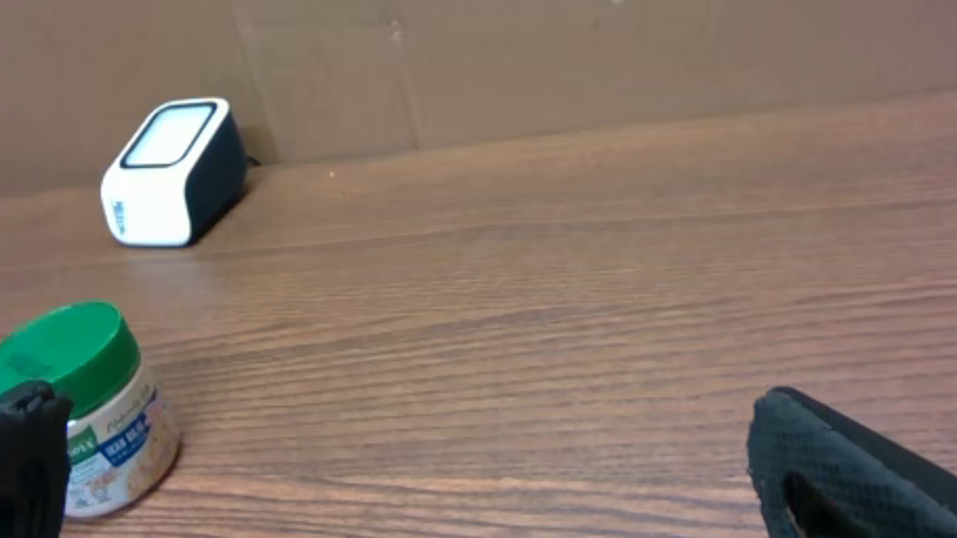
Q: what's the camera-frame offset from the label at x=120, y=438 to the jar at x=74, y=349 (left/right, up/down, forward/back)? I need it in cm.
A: Left: 1.9 centimeters; up: 4.3 centimeters; back: 0.5 centimeters
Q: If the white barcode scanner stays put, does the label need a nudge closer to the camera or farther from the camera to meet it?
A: Farther
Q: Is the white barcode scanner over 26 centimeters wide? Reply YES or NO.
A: NO
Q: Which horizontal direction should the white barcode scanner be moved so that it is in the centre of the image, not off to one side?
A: Right
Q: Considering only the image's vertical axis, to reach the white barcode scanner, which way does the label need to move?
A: Up
